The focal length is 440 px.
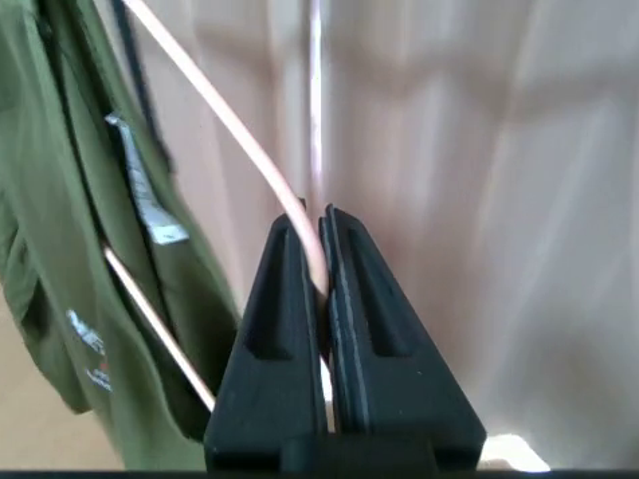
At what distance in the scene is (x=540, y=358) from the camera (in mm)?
857

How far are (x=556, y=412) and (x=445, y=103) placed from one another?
72.5 cm

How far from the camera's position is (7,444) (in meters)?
1.061

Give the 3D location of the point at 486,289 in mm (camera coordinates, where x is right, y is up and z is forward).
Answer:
(295, -89, 800)

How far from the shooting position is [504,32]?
514 mm

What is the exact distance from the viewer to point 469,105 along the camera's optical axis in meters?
0.582

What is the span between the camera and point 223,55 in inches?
25.24

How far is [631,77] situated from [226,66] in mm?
513

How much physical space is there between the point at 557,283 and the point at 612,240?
11.5 cm

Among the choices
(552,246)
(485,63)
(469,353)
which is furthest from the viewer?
(469,353)

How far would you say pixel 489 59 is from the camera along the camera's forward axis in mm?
539

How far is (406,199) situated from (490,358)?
41.6cm

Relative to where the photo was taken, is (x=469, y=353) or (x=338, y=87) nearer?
(x=338, y=87)

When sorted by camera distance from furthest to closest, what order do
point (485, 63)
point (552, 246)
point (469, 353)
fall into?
point (469, 353)
point (552, 246)
point (485, 63)

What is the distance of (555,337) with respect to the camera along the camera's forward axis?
80.6cm

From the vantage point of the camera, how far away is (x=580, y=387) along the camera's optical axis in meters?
0.869

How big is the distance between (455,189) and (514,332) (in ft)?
1.107

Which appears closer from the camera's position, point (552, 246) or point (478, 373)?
point (552, 246)

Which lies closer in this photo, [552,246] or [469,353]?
[552,246]

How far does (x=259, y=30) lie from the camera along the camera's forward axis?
59.9 centimetres

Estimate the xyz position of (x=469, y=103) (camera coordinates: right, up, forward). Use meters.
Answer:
(0.192, 0.175, 0.582)

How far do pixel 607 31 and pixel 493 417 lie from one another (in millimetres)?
861

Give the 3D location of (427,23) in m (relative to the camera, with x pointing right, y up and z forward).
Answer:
(0.131, 0.264, 0.544)
